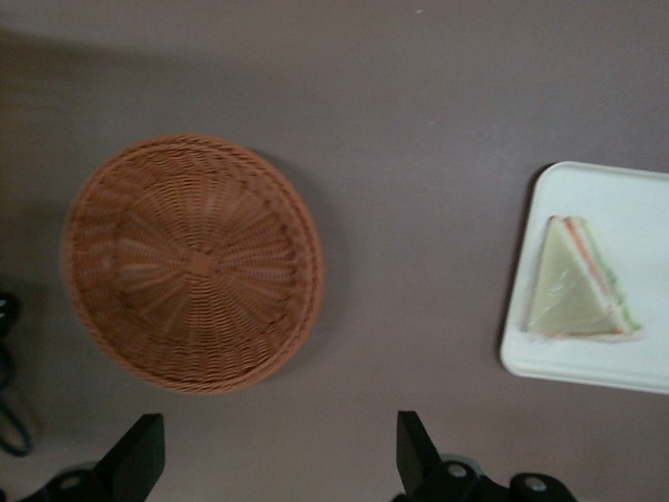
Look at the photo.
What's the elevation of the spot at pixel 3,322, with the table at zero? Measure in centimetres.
Its height is 1.5 centimetres.
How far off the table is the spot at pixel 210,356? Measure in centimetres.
Its height is 2.3 centimetres.
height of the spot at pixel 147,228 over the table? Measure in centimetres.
Its height is 1.6 centimetres.
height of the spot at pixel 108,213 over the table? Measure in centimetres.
Its height is 3.3 centimetres.
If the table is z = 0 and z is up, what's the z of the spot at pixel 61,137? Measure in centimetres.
Its height is 0.0 centimetres.
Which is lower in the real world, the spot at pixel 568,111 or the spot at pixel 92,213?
It's the spot at pixel 568,111.
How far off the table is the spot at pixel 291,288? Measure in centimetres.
Its height is 1.8 centimetres.
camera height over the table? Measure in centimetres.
The camera is at 48.8 centimetres.
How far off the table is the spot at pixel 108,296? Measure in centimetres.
Its height is 2.9 centimetres.
